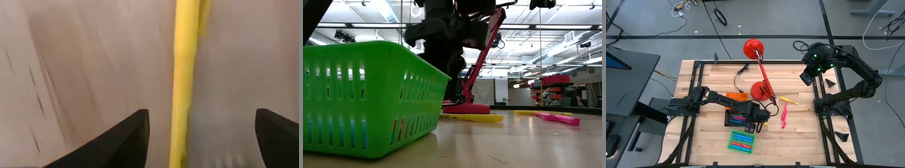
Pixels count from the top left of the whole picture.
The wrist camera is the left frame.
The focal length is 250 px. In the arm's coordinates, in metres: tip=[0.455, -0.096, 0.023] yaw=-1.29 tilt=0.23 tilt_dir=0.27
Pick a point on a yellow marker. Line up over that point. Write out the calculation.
Yellow marker: pixel (186, 54)
Going straight down, the gripper lands at: (201, 108)
Gap right in the image: about -0.007 m
Gap up in the image: about 0.029 m
Image right, in the arm's axes = (cos(yaw), sin(yaw)) = (cos(-1.29), sin(-1.29)) = (0.277, -0.961)
Image up, in the arm's axes = (-sin(yaw), cos(yaw)) = (0.961, 0.277)
Move = gap right * image right + gap up * image up = -0.007 * (0.277, -0.961) + 0.029 * (0.961, 0.277) = (0.026, 0.015) m
New position = tip + move = (0.455, -0.096) + (0.026, 0.015) = (0.481, -0.081) m
Distance to move = sqrt(0.026^2 + 0.015^2) = 0.030 m
Lined up before the move (within 0.02 m)? 0.030 >= 0.02, so no
